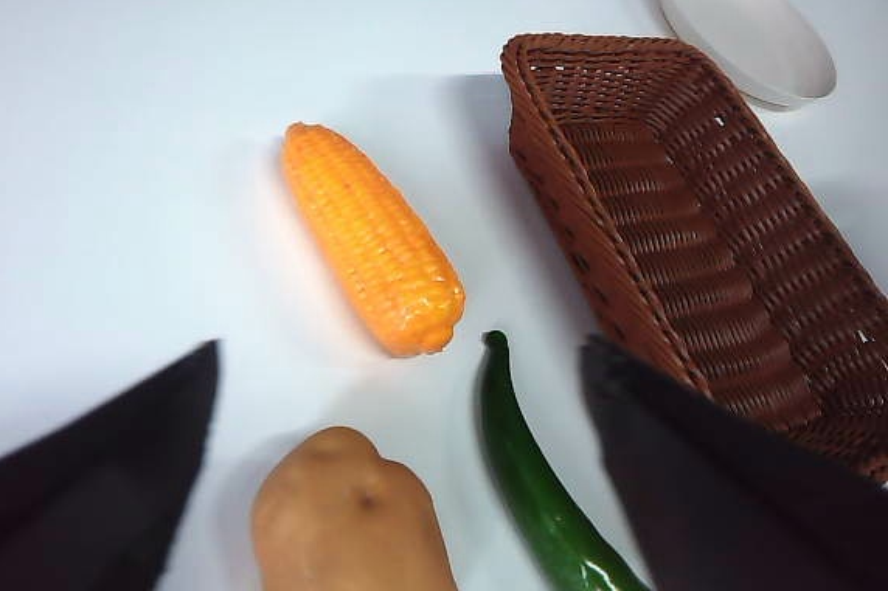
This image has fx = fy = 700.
the corn at (x=399, y=281) how wide
Measure in inches. A rough figure will do. Answer: Approximately 2 in.
Say the depth of the corn at (x=399, y=281). Measure in inches. A rough figure will do. Answer: Approximately 13 in.
Calculate the distance from the reddish-brown wicker basket at (x=710, y=261) to the white plate at (x=721, y=10). Measure in inches. A rough figure will do. Answer: Approximately 15 in.
